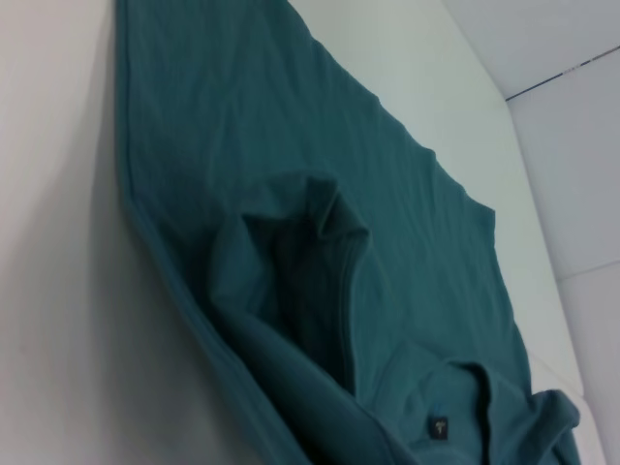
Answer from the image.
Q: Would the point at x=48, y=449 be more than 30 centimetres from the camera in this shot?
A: no
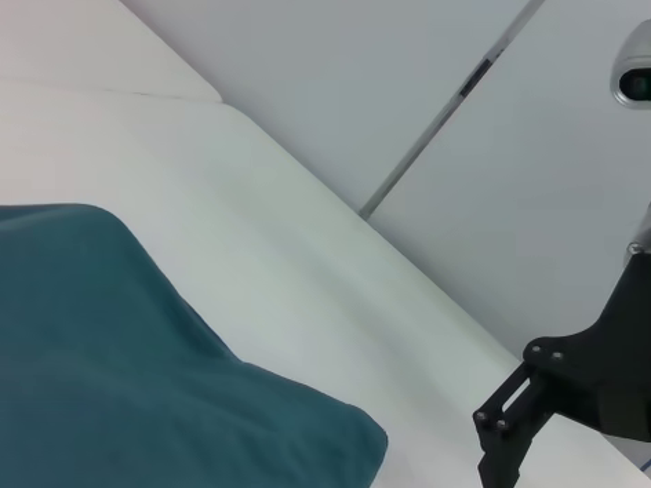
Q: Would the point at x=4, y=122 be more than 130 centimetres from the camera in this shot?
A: no
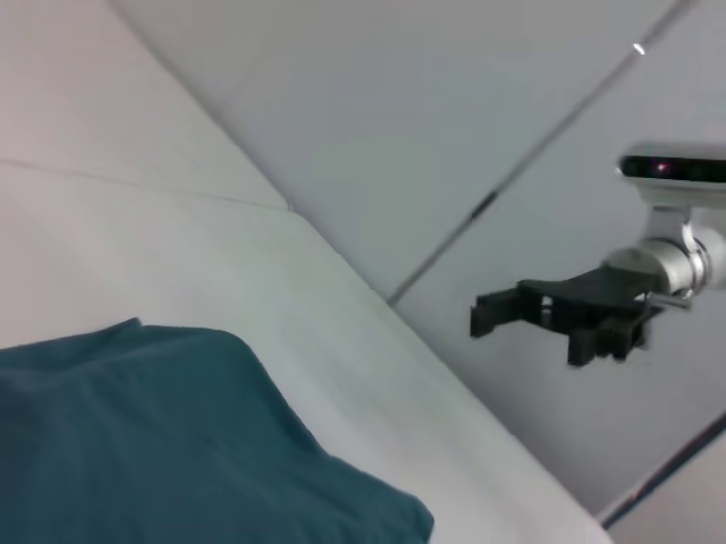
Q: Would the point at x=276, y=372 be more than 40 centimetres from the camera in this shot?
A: yes
